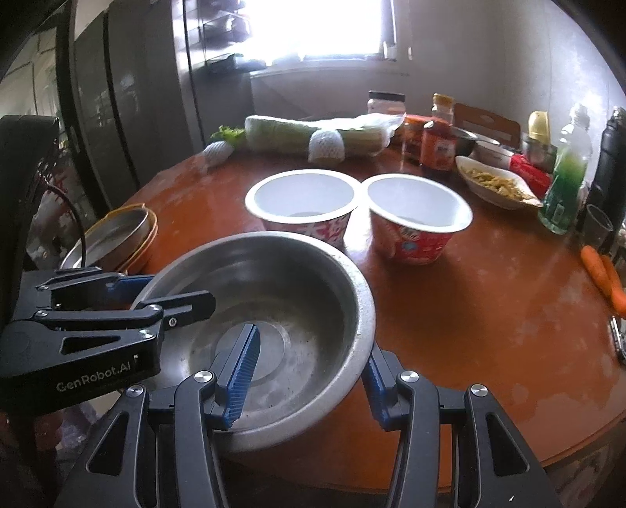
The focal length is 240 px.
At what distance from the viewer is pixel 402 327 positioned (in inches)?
6.55

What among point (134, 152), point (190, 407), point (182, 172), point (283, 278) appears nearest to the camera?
point (190, 407)

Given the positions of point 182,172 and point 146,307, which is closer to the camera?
point 146,307

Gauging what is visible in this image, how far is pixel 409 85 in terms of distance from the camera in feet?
3.182

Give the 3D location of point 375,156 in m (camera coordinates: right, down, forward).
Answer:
(0.136, -0.226, 0.442)

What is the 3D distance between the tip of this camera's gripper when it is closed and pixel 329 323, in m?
0.017

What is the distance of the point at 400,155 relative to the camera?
0.454m

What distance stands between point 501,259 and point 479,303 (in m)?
0.087

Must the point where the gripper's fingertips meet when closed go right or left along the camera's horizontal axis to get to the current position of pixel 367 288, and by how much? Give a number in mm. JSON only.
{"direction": "right", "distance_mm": 29}

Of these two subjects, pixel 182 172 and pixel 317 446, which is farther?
pixel 182 172

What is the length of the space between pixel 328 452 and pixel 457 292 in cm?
16.6

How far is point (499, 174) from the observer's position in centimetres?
33.7

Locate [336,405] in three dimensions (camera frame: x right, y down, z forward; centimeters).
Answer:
(1.0, 5.2, 8.0)

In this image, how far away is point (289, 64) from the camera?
1.026 meters

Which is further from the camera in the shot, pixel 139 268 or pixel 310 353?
pixel 139 268

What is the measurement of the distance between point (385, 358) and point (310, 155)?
0.366 meters

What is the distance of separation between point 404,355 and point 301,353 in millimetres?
71

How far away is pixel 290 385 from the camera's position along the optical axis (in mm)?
128

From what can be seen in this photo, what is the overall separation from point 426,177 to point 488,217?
0.448 feet

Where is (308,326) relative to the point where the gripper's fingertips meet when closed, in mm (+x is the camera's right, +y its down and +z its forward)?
(-1, 1, 22)

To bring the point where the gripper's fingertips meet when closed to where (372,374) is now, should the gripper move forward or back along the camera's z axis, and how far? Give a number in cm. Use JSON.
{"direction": "back", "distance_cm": 4.3}

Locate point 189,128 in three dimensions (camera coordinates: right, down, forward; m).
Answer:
(-0.486, -0.565, 0.777)

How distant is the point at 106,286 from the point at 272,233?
0.410 ft

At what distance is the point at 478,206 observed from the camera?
0.293 metres

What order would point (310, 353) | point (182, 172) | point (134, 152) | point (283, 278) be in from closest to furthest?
point (310, 353) → point (283, 278) → point (182, 172) → point (134, 152)

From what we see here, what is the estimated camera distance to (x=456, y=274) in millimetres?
199

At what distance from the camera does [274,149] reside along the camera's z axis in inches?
17.77
